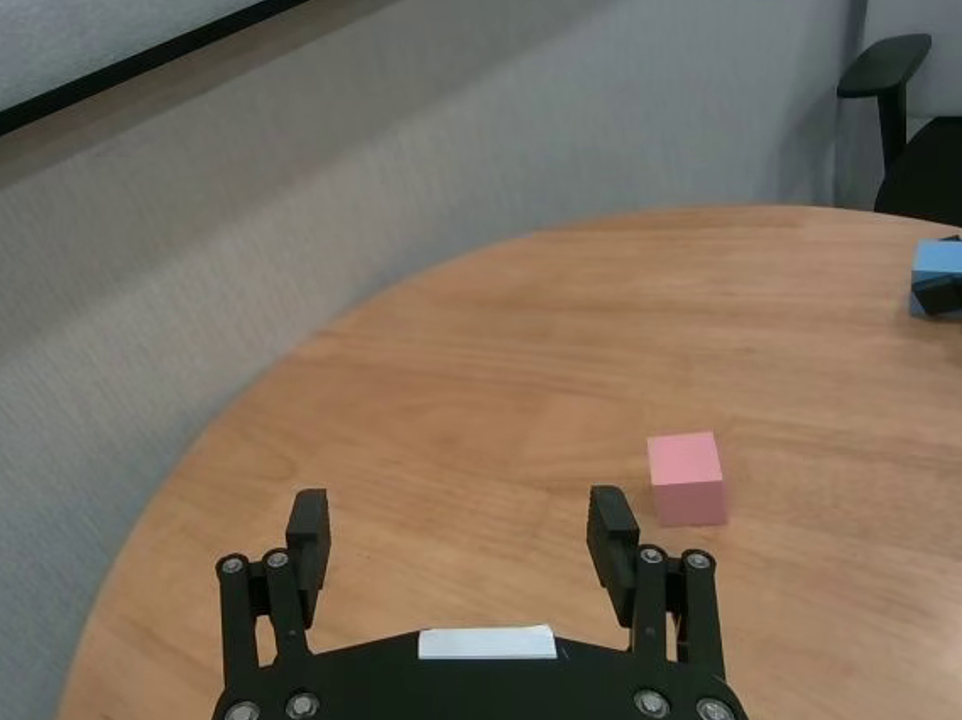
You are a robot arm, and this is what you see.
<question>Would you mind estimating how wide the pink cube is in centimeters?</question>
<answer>2.9 centimeters</answer>
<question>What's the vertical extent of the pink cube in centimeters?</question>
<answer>3.1 centimeters</answer>
